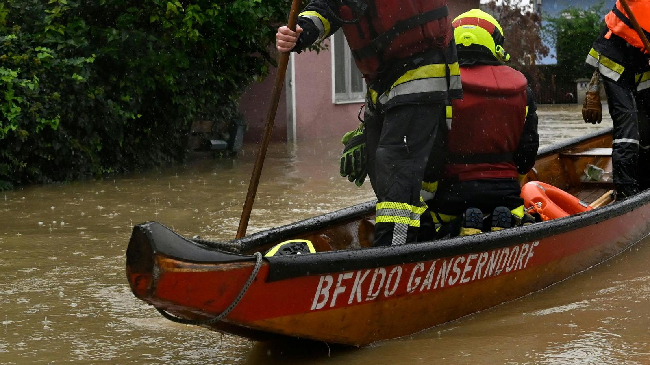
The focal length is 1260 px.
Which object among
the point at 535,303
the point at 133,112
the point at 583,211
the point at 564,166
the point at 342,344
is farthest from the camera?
the point at 133,112

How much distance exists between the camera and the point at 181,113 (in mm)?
15672

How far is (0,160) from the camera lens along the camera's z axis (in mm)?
12963

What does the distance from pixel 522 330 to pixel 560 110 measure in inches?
1078

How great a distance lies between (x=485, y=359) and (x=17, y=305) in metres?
2.84

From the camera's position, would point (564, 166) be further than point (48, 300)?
Yes

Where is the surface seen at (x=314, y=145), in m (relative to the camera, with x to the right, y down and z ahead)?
(-0.15, -0.59, 20.08)

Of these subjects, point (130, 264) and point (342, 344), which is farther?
point (342, 344)

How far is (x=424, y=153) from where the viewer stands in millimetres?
6024

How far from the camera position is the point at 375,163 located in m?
6.23

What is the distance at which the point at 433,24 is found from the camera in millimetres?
5979

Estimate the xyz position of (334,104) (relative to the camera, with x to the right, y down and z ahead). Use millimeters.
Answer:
(187, -1409, 22873)

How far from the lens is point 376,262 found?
5.24 metres

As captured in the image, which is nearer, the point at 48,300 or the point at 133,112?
the point at 48,300

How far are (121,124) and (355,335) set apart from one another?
954cm

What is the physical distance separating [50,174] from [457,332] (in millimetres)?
8735

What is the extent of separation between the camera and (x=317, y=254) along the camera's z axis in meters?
5.01

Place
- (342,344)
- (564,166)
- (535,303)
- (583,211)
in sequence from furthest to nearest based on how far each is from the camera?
(564,166) > (583,211) > (535,303) > (342,344)

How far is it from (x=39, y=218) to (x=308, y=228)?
16.4ft

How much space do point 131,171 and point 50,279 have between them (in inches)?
294

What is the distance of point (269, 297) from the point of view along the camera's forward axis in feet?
15.9

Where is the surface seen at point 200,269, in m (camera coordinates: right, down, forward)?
(-0.44, 0.31, 4.59)

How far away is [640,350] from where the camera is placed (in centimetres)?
531
